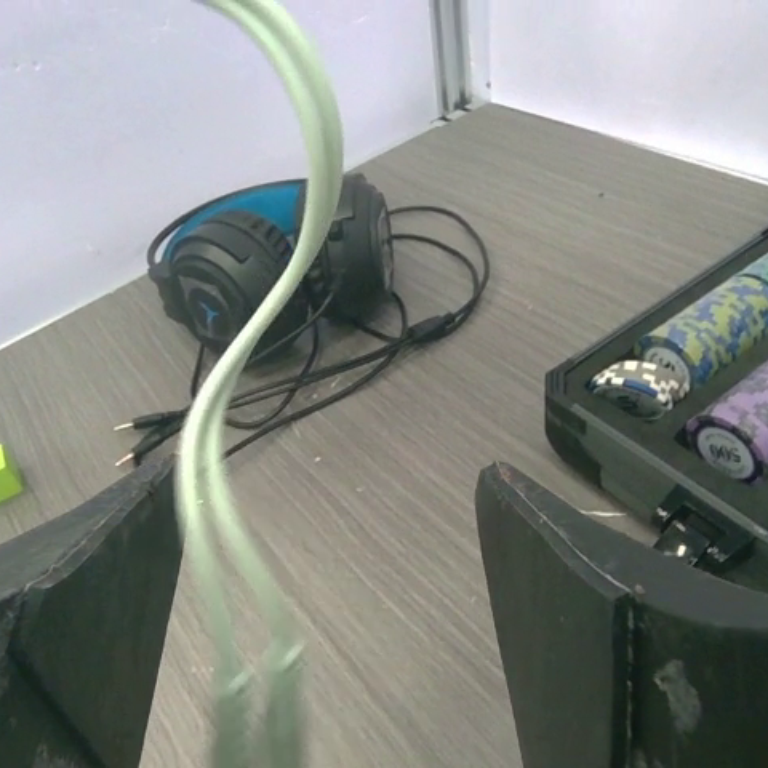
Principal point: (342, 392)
> How far is the black headphones from the closed-fingertip point along each camera axis (x right, y down, z forward)? Report x, y, z in inches, measured from the fingertips.
[-2.9, -3.7, 11.0]
